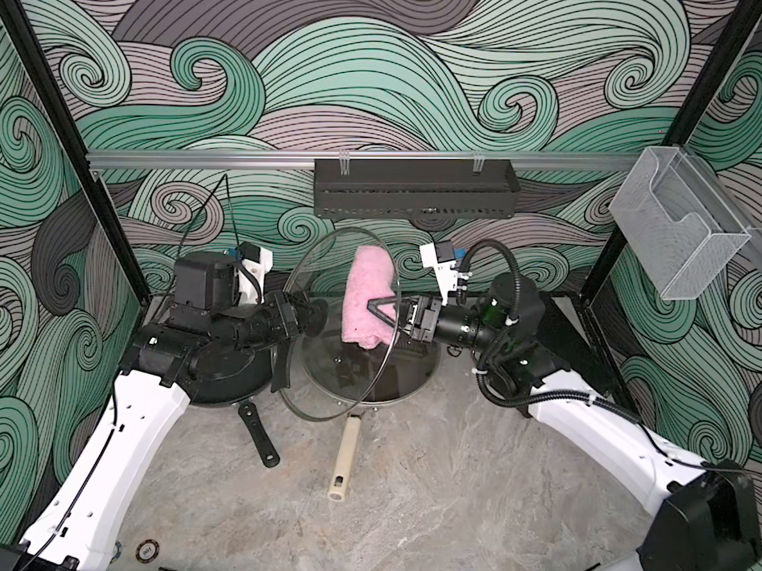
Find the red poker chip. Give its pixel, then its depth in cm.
(147, 550), 82.6 cm
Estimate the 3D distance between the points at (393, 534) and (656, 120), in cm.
94.2
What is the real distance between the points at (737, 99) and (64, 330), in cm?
131.8
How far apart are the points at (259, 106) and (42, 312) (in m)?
0.568
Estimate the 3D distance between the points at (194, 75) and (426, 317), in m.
0.645
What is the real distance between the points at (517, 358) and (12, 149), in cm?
87.9
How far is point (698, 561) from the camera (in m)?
0.419
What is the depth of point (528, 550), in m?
0.826
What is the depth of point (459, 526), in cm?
85.4
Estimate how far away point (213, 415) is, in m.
0.999
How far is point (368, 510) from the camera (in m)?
0.876
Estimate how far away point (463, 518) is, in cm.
86.5
